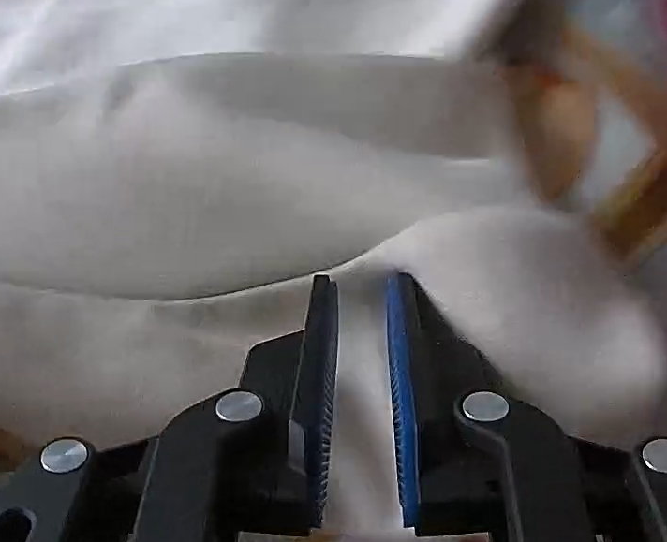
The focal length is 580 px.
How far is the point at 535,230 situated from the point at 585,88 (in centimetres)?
10.4

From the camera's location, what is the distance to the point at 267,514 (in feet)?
0.239

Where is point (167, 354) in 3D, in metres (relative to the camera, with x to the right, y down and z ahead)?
(-0.047, 0.025, 0.161)

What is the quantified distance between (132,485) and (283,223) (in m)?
0.110

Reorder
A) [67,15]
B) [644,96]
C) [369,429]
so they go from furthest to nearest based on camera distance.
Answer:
1. [67,15]
2. [644,96]
3. [369,429]

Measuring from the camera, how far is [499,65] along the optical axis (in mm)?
205

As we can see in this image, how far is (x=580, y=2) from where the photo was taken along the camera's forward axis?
22.6 cm

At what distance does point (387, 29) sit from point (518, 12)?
6.0 cm

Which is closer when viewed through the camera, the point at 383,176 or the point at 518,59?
the point at 383,176

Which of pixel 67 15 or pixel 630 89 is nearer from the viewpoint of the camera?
pixel 630 89

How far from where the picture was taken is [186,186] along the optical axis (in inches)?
7.27

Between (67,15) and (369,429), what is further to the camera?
(67,15)

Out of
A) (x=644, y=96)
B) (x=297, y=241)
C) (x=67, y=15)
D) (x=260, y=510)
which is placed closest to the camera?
(x=260, y=510)

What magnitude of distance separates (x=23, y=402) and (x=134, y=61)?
0.152 meters

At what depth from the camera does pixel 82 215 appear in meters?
0.187

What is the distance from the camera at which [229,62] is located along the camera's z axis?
0.658 feet

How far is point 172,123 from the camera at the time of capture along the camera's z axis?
19.7 centimetres

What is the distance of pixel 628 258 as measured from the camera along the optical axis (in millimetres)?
169

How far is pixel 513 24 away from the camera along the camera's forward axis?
22.1 cm

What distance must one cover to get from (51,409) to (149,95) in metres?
0.120

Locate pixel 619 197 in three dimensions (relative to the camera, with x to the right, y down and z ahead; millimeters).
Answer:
(97, -22, 179)

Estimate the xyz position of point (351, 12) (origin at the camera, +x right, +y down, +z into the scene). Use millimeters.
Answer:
(7, -111, 232)
